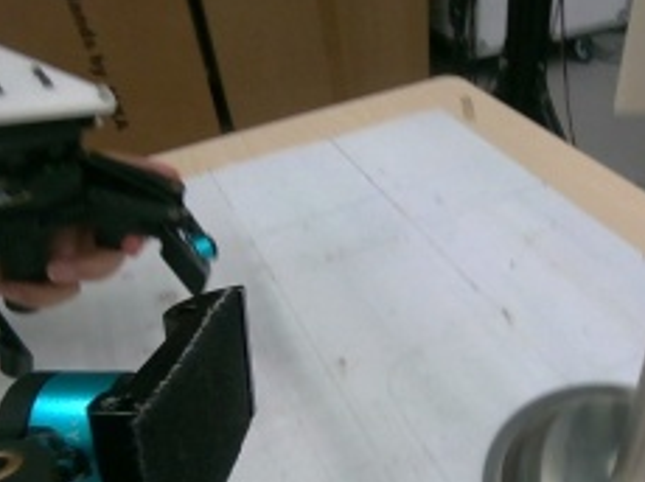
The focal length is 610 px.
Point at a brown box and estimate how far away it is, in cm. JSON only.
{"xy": [318, 29], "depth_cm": 198.2}
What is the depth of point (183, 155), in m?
0.673
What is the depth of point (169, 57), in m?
1.869
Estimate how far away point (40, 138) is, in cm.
28.8
